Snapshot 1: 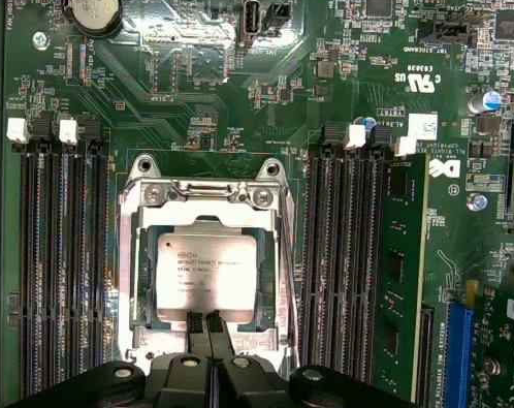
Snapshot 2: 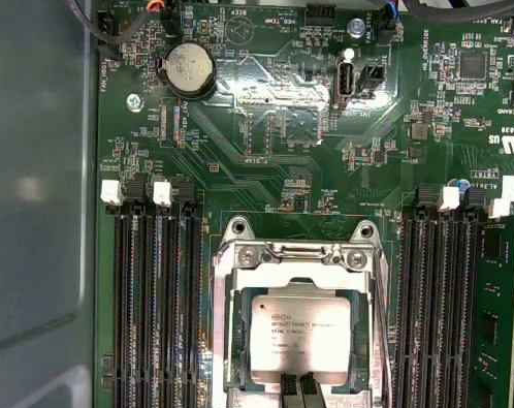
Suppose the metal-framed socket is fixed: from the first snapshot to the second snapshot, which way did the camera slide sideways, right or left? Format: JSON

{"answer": "left"}

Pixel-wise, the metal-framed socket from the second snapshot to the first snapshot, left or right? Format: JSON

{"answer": "left"}

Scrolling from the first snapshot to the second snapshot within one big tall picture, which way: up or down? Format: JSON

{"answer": "up"}

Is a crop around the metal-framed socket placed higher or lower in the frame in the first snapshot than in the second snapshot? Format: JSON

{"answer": "higher"}

